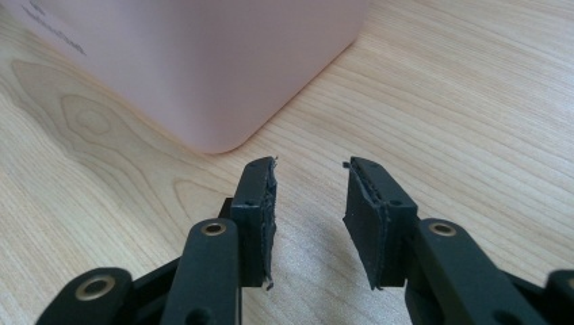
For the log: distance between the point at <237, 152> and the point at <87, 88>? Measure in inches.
4.3 inches.
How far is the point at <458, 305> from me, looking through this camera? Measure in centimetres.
5.0 centimetres.
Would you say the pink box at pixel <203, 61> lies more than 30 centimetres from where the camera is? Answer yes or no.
No.
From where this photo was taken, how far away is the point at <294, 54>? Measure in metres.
0.143 metres.
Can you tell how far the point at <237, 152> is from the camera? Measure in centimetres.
15.2 centimetres.
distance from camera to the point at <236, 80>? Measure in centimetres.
11.9 centimetres.
